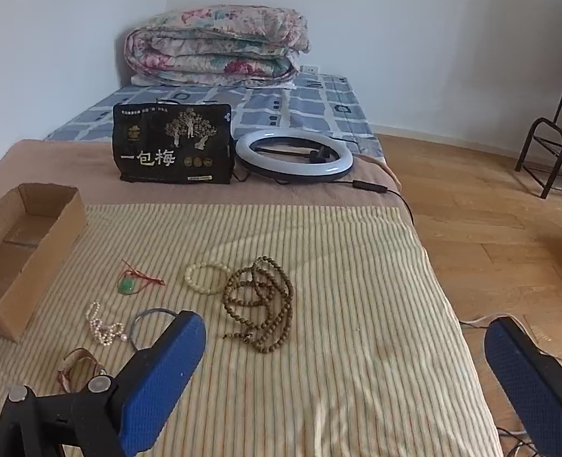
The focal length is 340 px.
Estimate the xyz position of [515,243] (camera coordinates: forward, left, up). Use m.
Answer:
(1.063, -0.886, -0.067)

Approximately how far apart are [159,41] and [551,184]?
1963 millimetres

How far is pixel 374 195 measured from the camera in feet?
2.055

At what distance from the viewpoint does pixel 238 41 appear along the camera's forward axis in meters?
1.148

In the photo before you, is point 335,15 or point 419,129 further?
point 419,129

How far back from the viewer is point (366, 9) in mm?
1411

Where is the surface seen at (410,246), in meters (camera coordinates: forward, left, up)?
(0.499, -0.201, -0.029)

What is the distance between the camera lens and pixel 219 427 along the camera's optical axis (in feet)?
0.914

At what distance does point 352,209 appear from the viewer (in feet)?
1.877

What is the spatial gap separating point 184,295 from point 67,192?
277mm

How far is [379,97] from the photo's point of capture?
1702 mm

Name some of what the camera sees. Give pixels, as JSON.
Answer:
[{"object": "ring light", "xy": [293, 156]}]

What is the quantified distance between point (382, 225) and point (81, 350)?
47.5 centimetres

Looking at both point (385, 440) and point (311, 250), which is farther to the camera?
point (311, 250)

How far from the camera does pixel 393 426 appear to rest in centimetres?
27.7

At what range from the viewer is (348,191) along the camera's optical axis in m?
0.632

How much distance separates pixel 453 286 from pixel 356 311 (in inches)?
25.51

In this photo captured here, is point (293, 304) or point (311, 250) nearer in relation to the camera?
point (293, 304)
